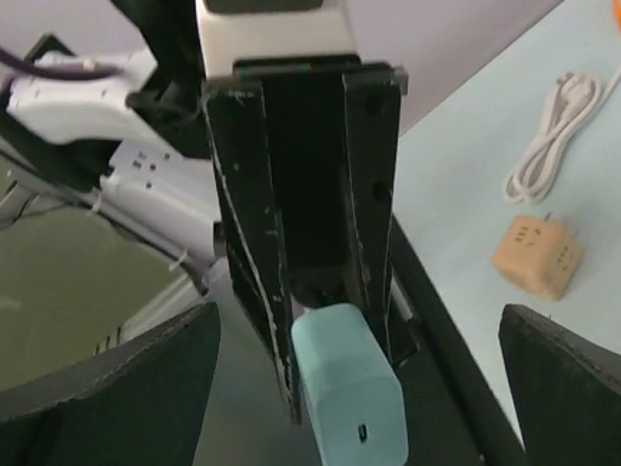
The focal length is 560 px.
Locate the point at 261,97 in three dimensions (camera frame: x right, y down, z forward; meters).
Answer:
(-0.018, -0.051, 0.212)

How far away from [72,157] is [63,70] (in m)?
0.119

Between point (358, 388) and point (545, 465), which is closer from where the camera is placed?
point (545, 465)

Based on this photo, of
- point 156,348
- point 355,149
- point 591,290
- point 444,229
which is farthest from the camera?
point 444,229

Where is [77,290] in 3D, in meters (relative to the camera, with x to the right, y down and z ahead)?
(-0.412, 0.103, 1.040)

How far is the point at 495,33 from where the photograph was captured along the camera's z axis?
0.832 m

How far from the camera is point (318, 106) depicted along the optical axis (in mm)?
229

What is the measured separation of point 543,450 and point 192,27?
10.04 inches

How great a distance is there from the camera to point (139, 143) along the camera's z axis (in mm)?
549

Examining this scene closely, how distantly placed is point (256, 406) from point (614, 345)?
43.3cm

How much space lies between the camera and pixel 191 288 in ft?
3.204

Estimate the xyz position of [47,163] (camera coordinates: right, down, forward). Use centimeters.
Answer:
(-24.4, -6.5, 54.3)

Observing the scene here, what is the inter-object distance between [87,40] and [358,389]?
0.703m

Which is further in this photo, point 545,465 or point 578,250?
point 578,250

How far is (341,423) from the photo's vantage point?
187 millimetres

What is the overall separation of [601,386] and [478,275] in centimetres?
51.7

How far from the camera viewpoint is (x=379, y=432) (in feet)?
0.623

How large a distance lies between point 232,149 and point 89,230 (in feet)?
2.678

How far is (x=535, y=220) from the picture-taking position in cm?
51.1

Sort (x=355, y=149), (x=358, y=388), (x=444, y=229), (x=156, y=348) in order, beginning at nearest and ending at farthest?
(x=156, y=348)
(x=358, y=388)
(x=355, y=149)
(x=444, y=229)

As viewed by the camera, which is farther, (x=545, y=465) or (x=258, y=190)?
(x=258, y=190)

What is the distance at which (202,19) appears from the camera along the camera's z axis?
223 millimetres

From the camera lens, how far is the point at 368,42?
811 millimetres
